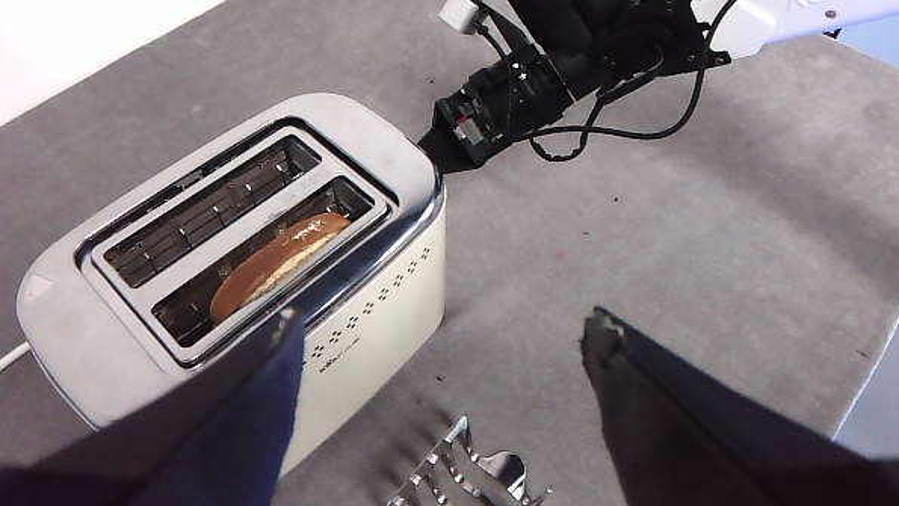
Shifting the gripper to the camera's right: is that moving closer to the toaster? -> No.
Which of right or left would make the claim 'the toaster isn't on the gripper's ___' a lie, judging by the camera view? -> Left.
